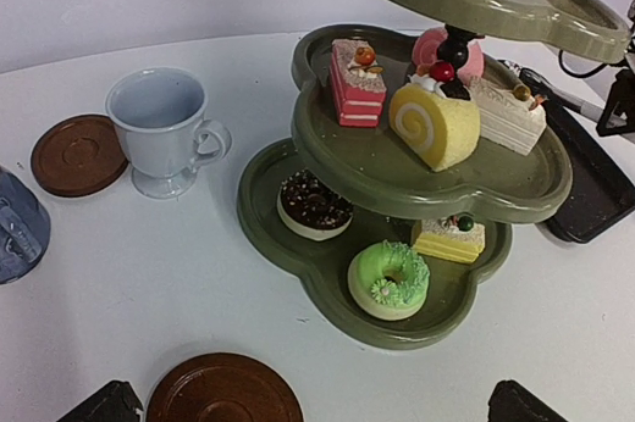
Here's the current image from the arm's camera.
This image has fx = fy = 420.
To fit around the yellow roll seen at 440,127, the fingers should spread 61 millimetres.
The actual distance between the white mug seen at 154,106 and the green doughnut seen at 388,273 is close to 254 millimetres.
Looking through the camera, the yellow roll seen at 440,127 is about 245 millimetres away.
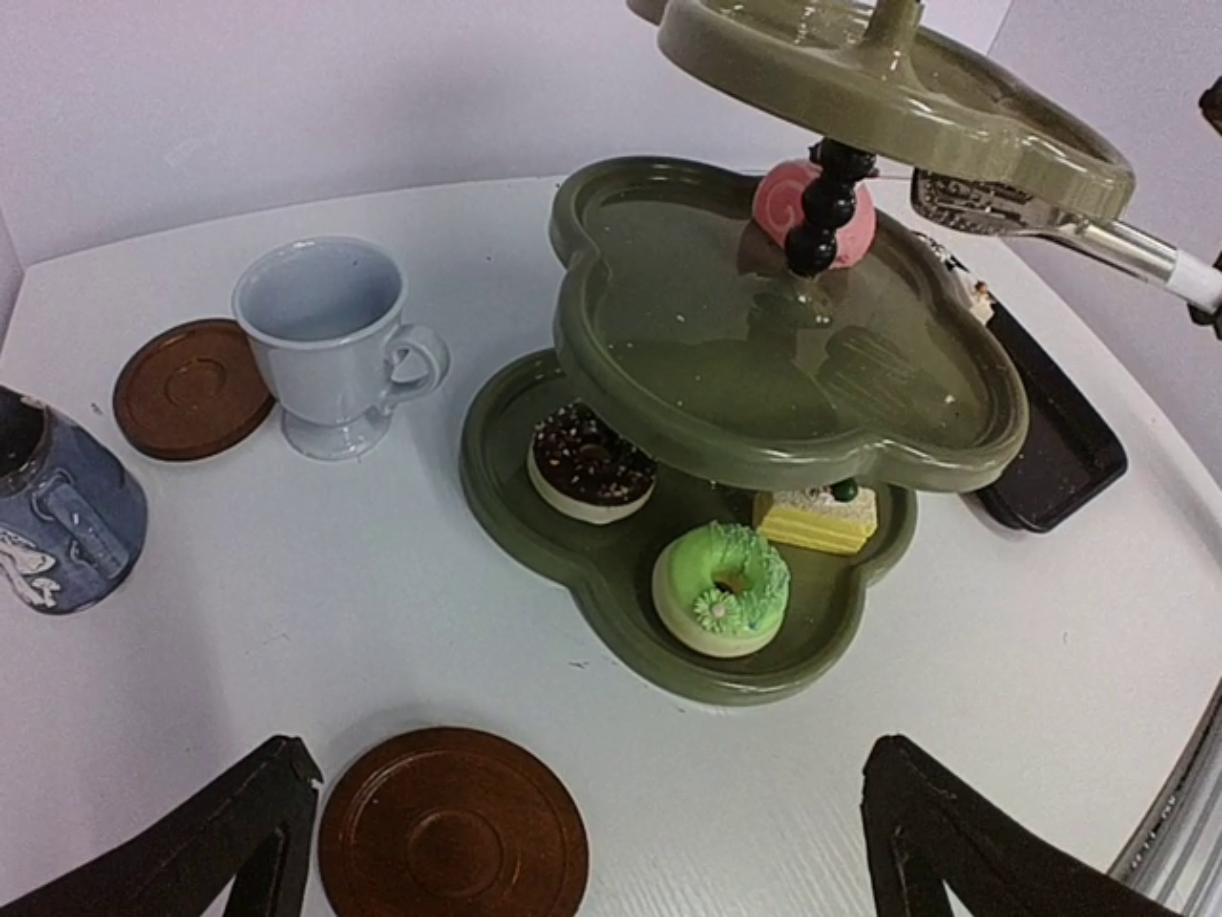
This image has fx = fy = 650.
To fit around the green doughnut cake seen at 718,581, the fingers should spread 68 millimetres.
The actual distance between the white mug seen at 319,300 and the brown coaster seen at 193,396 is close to 108 millimetres.
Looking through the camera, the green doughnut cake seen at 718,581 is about 314 millimetres away.
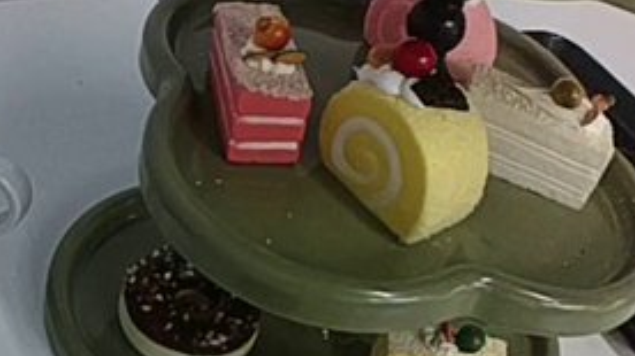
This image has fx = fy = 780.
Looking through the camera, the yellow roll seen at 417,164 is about 249 millimetres away.
